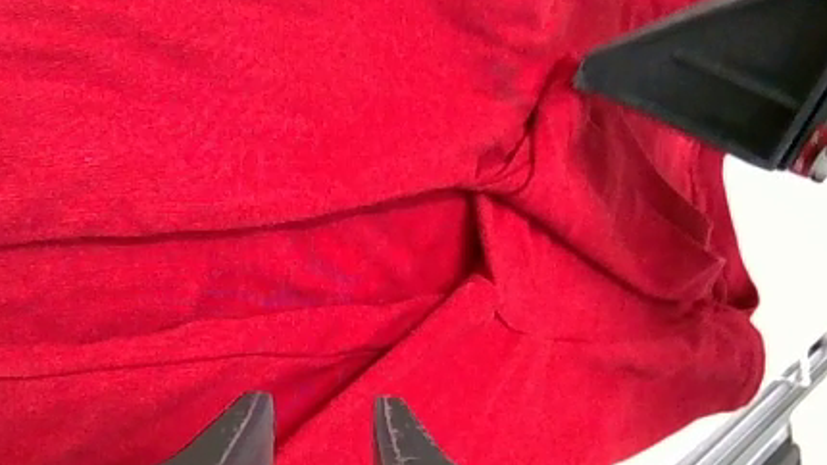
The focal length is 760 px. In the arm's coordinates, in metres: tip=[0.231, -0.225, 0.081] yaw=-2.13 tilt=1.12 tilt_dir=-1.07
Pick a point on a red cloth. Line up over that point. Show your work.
Red cloth: at (127, 143)
Spot straight below the gripper: (151, 396)
Offset right in the picture ~ -0.008 m
Offset up in the picture ~ 0.064 m
Picture right, in the arm's axes = (cos(yaw), sin(yaw)) = (cos(-2.13), sin(-2.13)) = (-0.531, -0.848)
Picture up, in the arm's axes = (-sin(yaw), cos(yaw)) = (0.848, -0.531)
Move = offset right * picture right + offset up * picture up = -0.008 * (-0.531, -0.848) + 0.064 * (0.848, -0.531) = (0.059, -0.027) m
Target = tip + move = (0.231, -0.225) + (0.059, -0.027) = (0.290, -0.252) m
Length of the move = sqrt(0.059**2 + (-0.027)**2) = 0.065 m
Lined up before the move (within 0.02 m)? 0.065 >= 0.02, so no
